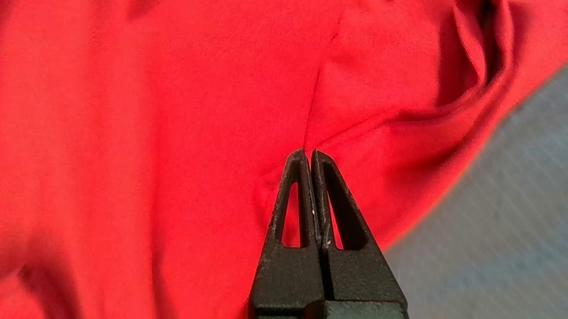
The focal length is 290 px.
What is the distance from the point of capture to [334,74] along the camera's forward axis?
0.130 m

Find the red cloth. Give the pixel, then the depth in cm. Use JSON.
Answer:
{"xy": [177, 133], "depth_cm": 13.5}

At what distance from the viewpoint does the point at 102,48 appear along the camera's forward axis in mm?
127

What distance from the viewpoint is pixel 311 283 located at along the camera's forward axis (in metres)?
0.072

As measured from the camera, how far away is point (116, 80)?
128 millimetres

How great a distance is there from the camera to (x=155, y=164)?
5.27 inches

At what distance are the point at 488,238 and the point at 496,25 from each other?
11.3 centimetres

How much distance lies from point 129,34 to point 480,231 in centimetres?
20.9

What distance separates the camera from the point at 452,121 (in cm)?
13.0

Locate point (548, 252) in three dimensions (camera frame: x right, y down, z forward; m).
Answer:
(0.151, 0.053, 0.162)

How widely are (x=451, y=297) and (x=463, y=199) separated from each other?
66 millimetres

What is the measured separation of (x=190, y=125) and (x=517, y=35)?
0.156 meters

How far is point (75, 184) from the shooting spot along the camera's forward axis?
0.433ft

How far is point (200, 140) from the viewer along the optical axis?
13.6cm

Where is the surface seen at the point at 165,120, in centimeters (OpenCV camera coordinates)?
(-5.6, -1.9, 13.3)
